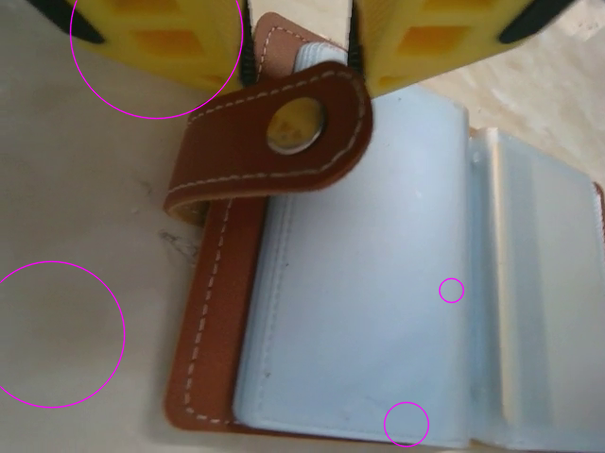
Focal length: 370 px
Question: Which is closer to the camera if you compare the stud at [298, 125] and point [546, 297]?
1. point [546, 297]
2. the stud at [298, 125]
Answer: 2. the stud at [298, 125]

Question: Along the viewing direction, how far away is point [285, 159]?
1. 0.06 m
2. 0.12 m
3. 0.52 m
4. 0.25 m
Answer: 1. 0.06 m

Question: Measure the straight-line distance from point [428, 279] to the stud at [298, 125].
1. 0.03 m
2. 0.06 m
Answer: 2. 0.06 m

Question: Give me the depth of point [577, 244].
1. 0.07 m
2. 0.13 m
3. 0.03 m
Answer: 2. 0.13 m

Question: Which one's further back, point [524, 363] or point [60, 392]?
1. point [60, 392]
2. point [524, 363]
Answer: 2. point [524, 363]

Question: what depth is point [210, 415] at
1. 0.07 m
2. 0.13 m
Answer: 1. 0.07 m

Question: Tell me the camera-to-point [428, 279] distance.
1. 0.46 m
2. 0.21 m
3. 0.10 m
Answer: 3. 0.10 m

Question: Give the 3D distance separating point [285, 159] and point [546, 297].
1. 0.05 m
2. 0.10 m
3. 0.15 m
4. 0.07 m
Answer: 2. 0.10 m

